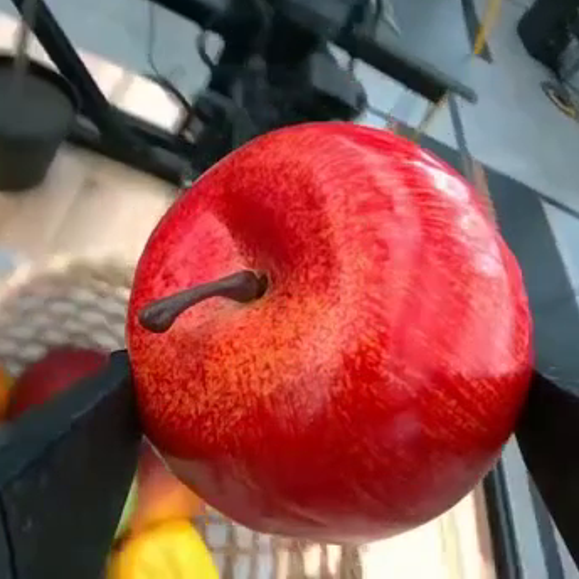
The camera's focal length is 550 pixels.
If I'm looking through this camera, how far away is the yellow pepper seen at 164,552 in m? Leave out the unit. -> 0.359
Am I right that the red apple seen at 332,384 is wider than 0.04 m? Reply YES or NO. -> YES
